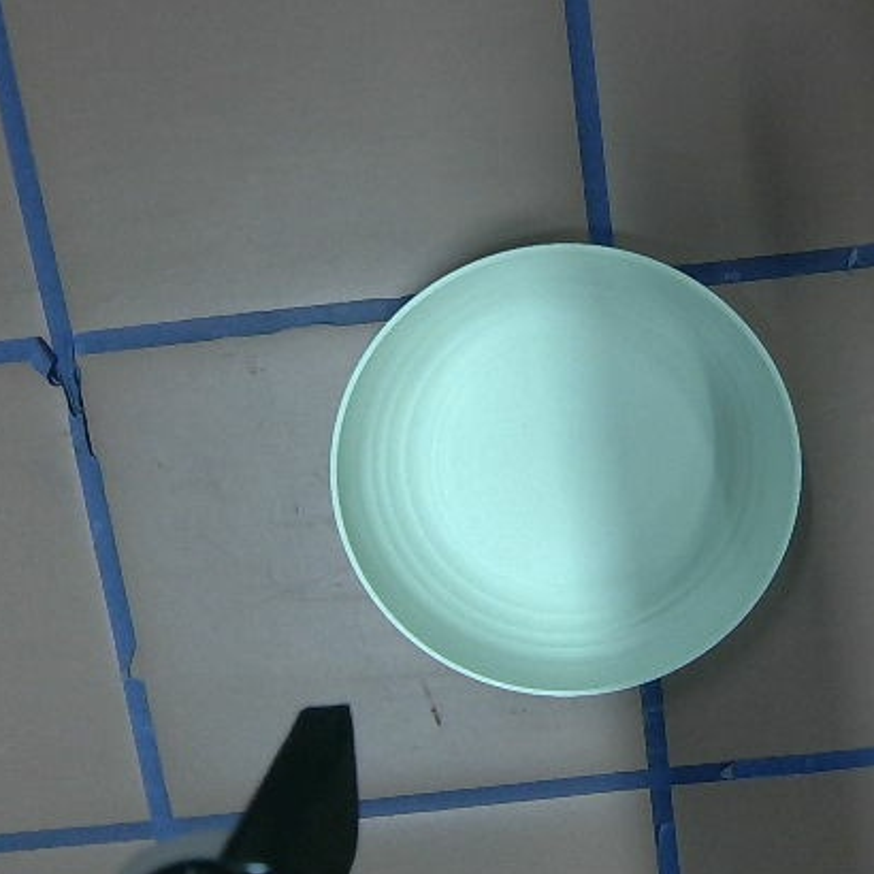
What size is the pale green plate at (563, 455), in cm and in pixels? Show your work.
Real size ≈ 20.0 cm
Edges: (331, 470), (800, 470)
Size in pixels = 800 - 331 = 469 px
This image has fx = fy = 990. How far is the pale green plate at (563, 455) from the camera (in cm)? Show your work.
Depth = focal length × real size / size in pixels = 990 × 20.0 / 469 = 42.2 cm
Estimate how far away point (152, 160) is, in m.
0.420
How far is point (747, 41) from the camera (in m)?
0.413
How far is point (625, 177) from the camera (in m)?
0.424
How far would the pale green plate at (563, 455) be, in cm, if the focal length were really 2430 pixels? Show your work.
Depth = focal length × real size / size in pixels = 2430 × 20.0 / 469 = 103.6 cm
